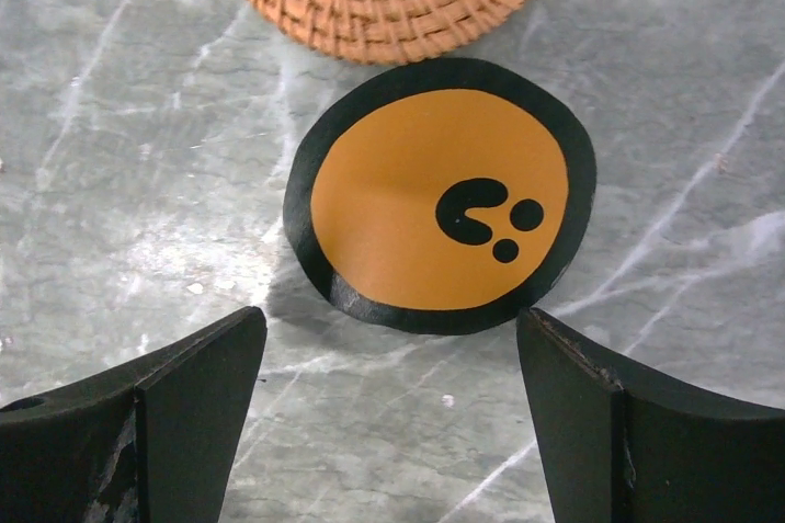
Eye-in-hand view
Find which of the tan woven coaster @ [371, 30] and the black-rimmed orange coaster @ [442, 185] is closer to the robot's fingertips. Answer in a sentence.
The jaws are nearer to one of the tan woven coaster @ [371, 30] and the black-rimmed orange coaster @ [442, 185], namely the black-rimmed orange coaster.
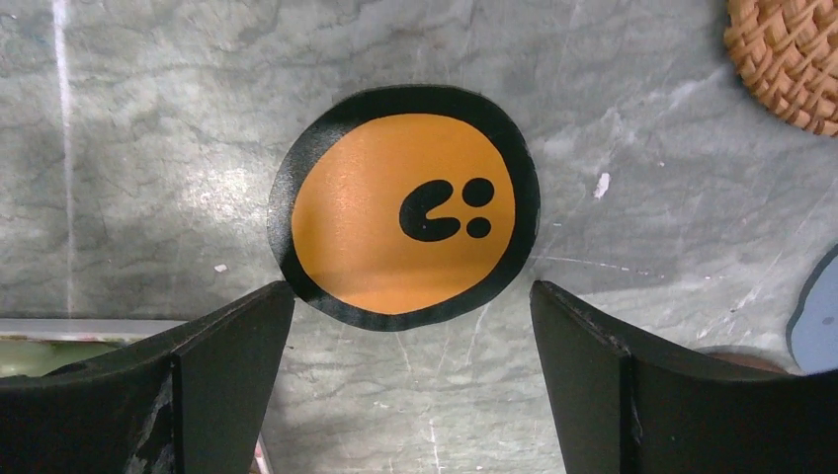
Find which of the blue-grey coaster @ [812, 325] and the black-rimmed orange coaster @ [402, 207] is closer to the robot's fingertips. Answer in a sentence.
The jaws are nearer to one of the blue-grey coaster @ [812, 325] and the black-rimmed orange coaster @ [402, 207], namely the black-rimmed orange coaster.
